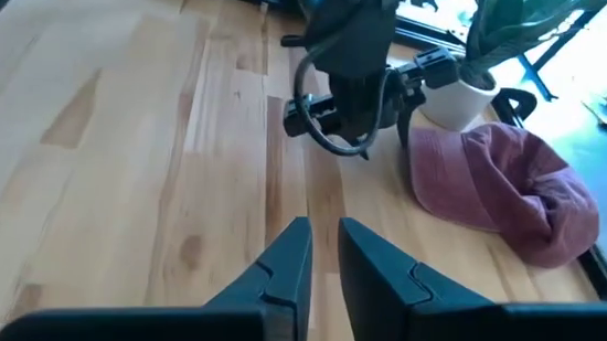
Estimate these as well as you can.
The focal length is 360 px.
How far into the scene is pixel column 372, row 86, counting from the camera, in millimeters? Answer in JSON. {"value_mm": 318}
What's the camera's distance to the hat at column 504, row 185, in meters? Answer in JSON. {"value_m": 0.397}
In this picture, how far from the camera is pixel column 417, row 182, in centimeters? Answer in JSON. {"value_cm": 40.7}
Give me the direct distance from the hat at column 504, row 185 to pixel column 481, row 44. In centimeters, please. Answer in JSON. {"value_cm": 19.0}
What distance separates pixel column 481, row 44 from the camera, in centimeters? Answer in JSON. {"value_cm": 46.3}
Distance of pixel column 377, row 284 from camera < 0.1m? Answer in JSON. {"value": true}
